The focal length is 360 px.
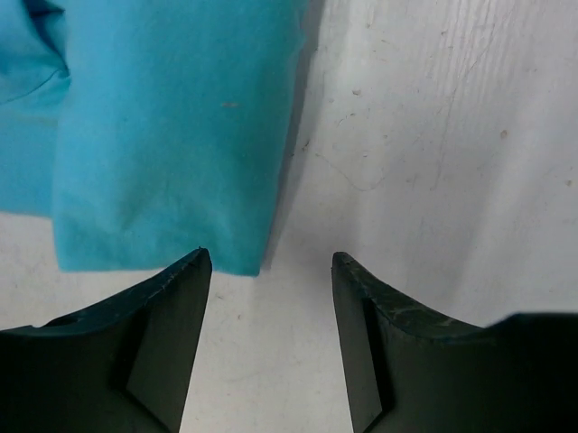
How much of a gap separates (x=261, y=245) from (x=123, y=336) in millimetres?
116

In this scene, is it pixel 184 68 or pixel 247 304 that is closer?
pixel 184 68

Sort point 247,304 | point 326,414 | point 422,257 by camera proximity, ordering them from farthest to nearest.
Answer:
point 326,414 → point 247,304 → point 422,257

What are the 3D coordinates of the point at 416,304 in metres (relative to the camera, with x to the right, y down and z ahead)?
(0.034, 0.022, 0.090)

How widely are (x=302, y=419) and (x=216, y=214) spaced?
189 mm

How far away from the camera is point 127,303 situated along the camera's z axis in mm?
89

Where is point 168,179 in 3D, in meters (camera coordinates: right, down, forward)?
(-0.047, -0.017, 0.146)

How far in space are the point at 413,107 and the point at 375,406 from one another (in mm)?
124

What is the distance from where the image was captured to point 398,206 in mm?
176

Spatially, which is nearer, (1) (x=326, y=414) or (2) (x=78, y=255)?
(2) (x=78, y=255)

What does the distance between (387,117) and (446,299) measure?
0.348 feet

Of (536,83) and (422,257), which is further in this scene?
(422,257)

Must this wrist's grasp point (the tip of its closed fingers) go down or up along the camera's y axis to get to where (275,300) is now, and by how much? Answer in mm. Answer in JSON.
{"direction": "down", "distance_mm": 33}

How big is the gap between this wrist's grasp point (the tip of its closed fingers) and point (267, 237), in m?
0.041

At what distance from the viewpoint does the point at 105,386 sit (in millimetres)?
66

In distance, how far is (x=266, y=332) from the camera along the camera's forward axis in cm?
23.2

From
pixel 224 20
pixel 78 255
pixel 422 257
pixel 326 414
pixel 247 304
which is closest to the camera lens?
pixel 224 20

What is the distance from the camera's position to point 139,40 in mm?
116

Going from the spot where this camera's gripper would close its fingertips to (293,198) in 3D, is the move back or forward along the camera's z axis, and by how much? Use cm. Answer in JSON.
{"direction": "forward", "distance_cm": 3.6}

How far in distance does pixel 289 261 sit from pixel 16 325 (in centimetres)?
24.0

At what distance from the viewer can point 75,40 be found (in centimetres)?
12.4

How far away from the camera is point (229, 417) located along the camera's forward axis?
0.281 m

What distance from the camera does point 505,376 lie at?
39 mm

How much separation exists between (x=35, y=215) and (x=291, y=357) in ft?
0.618

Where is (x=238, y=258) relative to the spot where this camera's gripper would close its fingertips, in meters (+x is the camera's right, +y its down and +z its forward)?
(-0.017, 0.003, 0.033)

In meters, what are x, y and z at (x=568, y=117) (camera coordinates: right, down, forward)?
(0.118, -0.042, 0.145)

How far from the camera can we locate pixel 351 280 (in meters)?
0.107
